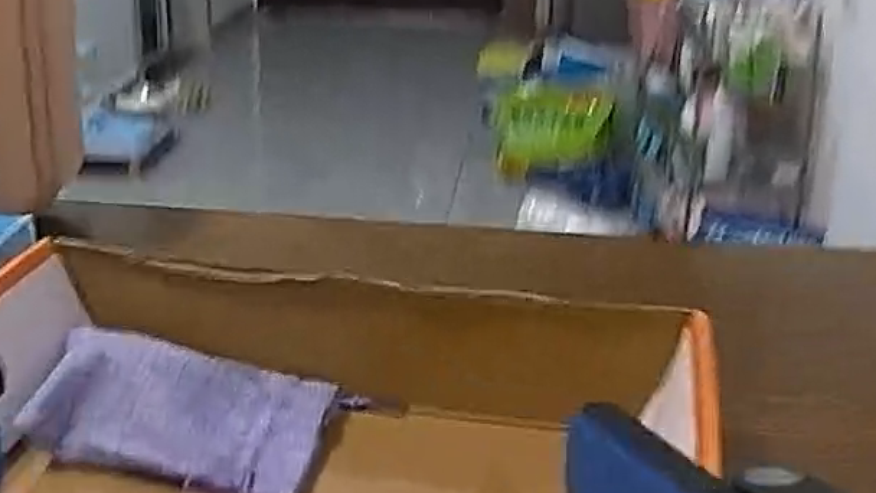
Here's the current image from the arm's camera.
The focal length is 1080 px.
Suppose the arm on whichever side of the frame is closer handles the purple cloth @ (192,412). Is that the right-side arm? no
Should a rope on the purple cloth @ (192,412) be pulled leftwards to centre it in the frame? no
